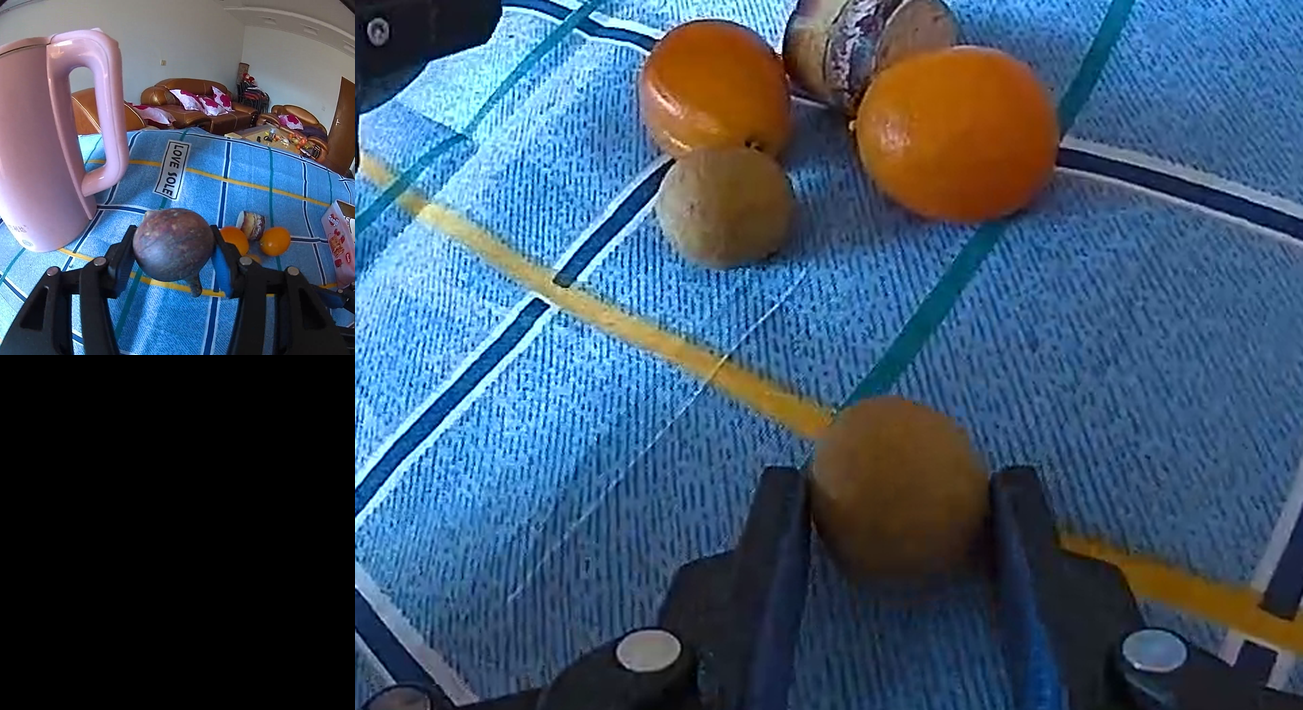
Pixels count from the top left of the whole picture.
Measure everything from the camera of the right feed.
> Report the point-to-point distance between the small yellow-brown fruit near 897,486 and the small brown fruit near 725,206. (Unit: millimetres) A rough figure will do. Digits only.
76
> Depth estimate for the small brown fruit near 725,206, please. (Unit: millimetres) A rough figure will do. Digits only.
162
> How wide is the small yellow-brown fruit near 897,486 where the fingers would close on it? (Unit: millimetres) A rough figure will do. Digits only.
25
